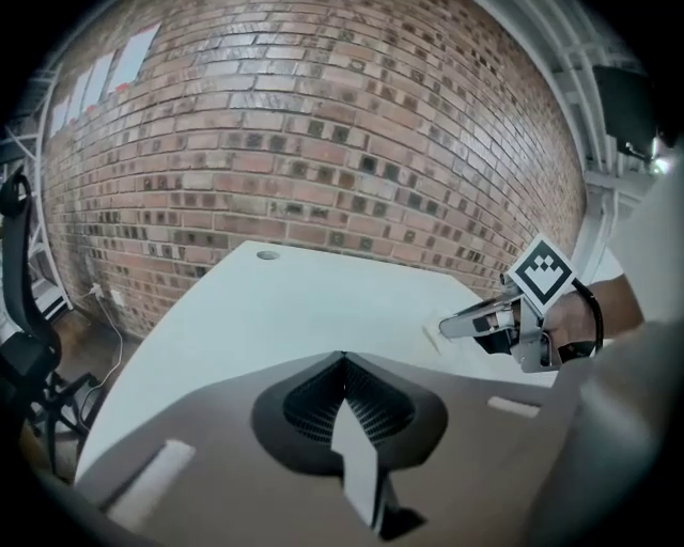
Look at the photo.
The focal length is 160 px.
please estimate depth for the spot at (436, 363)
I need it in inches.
It's roughly 7.6 in from the lens.
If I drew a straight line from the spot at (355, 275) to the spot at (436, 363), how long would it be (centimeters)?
About 26.3 cm.
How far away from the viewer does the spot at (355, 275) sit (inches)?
About 15.8 in.
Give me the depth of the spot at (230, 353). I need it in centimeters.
The spot at (230, 353) sits about 14.5 cm away.
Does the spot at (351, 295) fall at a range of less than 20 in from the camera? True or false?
true
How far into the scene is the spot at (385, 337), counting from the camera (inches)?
About 9.0 in from the camera.
